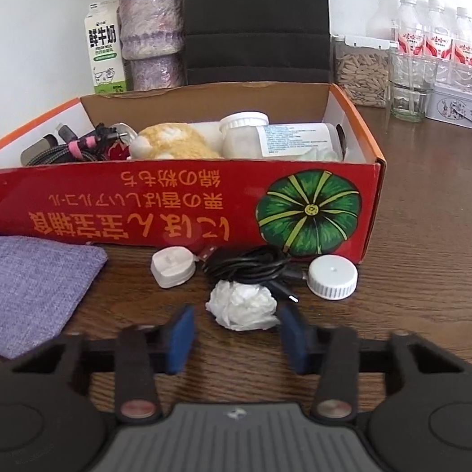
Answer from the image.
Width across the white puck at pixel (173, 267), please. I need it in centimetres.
about 2.8 centimetres
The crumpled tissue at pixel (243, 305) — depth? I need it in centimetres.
about 16.0 centimetres
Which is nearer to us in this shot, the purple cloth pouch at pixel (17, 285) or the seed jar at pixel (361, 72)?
the purple cloth pouch
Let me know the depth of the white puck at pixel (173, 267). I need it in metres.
about 0.196 metres
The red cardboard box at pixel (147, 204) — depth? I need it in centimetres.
about 19.3 centimetres
